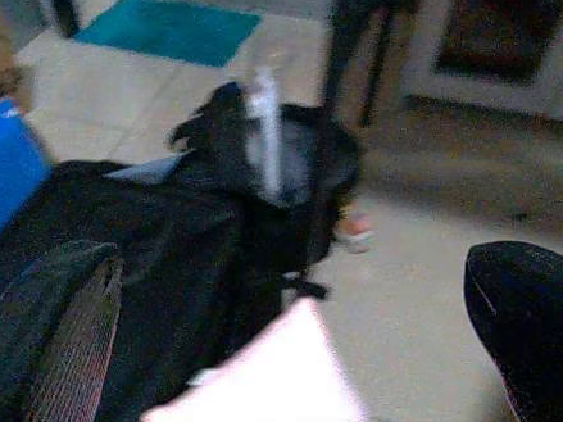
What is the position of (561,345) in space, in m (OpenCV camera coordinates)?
(0.039, 0.019, 0.074)

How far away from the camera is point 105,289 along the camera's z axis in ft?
0.288

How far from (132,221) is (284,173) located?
29.2 cm

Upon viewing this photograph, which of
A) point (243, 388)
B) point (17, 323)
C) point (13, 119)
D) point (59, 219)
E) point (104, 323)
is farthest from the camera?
point (13, 119)

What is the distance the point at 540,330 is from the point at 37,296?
7.2 cm

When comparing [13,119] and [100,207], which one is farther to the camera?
[13,119]

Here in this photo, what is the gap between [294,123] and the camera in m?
1.013

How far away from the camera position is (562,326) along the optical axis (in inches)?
2.91

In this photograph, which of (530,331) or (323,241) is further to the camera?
(323,241)

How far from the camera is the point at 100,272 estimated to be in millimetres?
84

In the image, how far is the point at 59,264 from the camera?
0.079 meters

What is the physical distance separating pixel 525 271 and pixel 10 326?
2.93 inches

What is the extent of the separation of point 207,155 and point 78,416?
30.20 inches

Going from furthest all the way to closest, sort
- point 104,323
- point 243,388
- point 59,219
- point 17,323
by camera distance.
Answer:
point 59,219 > point 243,388 > point 104,323 > point 17,323

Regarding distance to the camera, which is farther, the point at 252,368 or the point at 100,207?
the point at 100,207

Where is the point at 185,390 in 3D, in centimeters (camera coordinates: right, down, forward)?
(-12.2, 22.7, 65.0)

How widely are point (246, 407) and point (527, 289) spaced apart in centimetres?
57.7

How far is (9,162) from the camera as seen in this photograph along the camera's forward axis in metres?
0.967

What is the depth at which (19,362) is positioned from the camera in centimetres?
6.0

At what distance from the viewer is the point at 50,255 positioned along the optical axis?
84 millimetres

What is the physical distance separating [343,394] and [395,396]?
0.745ft

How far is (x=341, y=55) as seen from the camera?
62.1cm

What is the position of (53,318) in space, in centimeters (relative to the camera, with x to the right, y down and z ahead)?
(-3.0, 1.4, 6.7)
